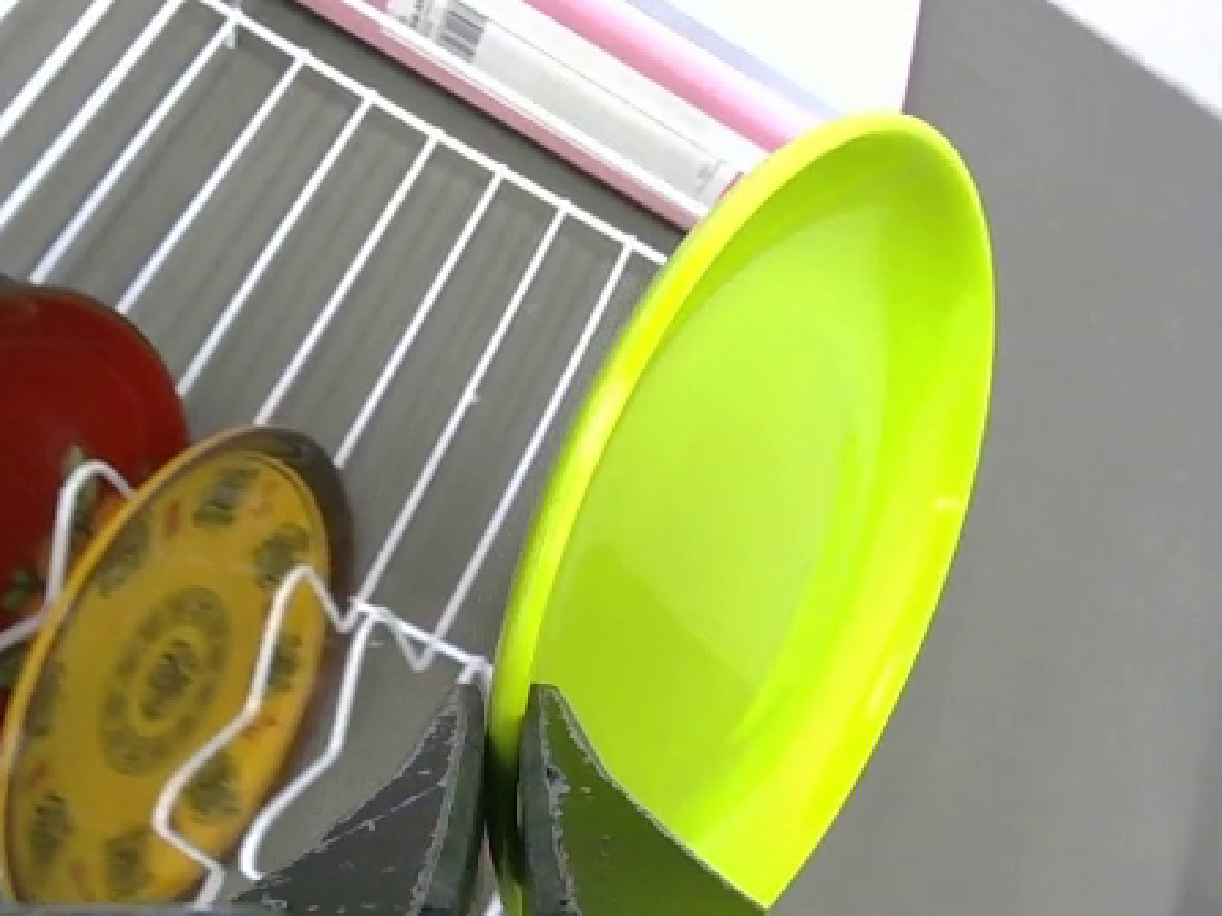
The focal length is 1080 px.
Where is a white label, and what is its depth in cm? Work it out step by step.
Location: (487, 31)
Edges: (547, 111), (590, 41)
Size in pixels = √((590 − 547)² + (111 − 41)²) = 82 px
Actual size ≈ 3.4 cm
Distance = focal length × actual size / size in pixels = 1080 × 3.4 / 82 = 44.8 cm
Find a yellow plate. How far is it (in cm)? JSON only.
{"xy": [140, 660], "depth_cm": 28.4}
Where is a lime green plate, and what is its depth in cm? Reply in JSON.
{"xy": [736, 553], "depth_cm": 20.8}
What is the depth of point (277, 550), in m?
0.331
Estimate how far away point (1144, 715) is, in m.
0.485
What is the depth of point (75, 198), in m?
0.395
